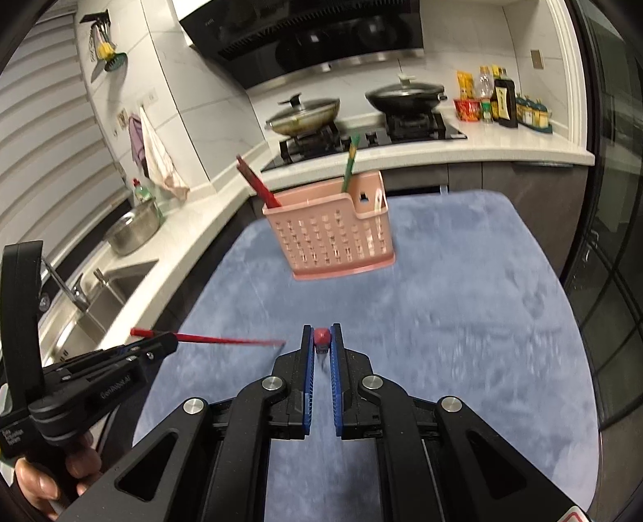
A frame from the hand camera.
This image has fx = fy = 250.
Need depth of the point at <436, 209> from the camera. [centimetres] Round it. approx. 50 centimetres
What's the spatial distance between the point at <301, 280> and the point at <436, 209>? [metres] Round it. approx. 0.32 metres
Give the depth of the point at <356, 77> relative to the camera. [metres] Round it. approx. 0.99 metres
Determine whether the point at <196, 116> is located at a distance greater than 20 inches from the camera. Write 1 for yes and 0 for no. 1
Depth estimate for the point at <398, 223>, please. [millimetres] approx. 506 millimetres
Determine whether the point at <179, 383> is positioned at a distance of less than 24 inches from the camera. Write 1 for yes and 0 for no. 1
